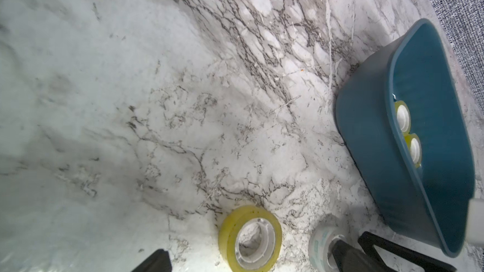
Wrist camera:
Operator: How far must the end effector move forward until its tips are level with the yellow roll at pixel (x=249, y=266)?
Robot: 2.4 cm
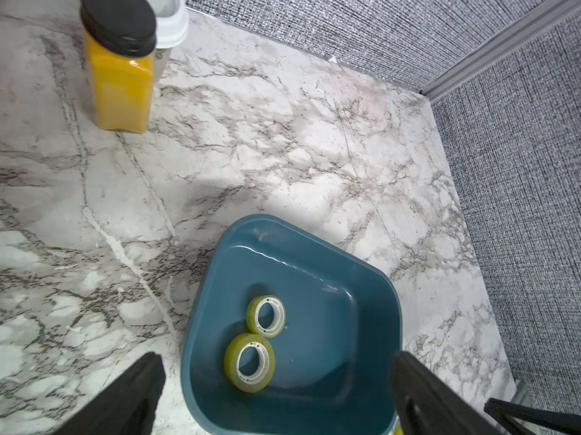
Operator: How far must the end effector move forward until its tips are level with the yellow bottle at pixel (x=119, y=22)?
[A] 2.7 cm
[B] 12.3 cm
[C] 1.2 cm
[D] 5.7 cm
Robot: B
